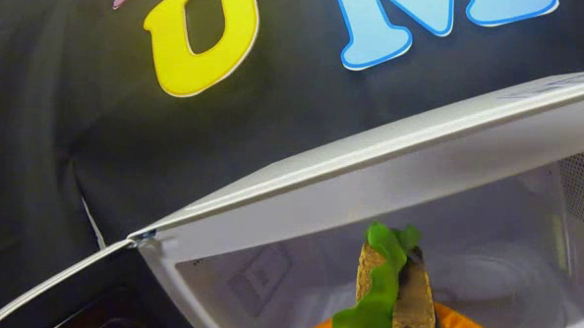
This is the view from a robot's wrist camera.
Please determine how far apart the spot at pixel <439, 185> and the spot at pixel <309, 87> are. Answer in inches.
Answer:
15.1
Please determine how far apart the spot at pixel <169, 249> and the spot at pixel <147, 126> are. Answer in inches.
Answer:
21.0
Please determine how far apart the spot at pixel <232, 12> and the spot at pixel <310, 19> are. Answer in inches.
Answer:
6.3
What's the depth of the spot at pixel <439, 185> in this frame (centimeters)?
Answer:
12.5
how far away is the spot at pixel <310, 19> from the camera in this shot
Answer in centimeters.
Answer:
46.0
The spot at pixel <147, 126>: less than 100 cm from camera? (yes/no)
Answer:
Yes.
